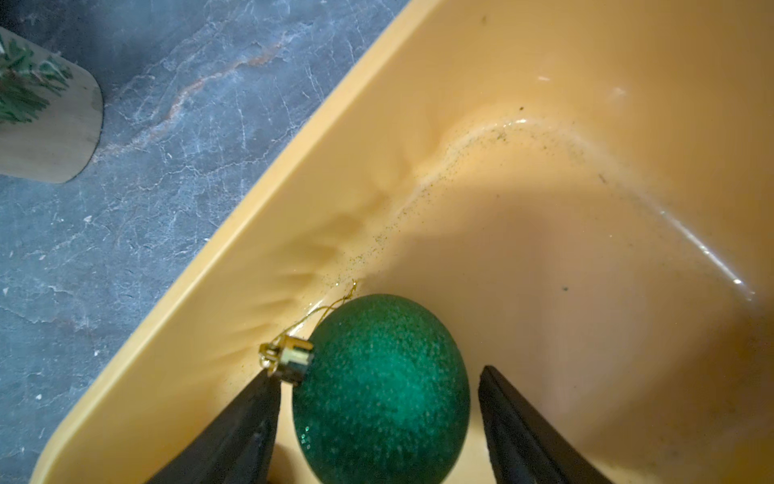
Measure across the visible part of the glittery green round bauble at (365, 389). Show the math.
Real size ≈ 5.3 cm
Edges: (294, 389), (469, 389)
Apparent size = 469 - 294 = 175 px
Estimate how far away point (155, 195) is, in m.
0.166
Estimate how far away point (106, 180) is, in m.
0.176
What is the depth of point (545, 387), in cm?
10.9
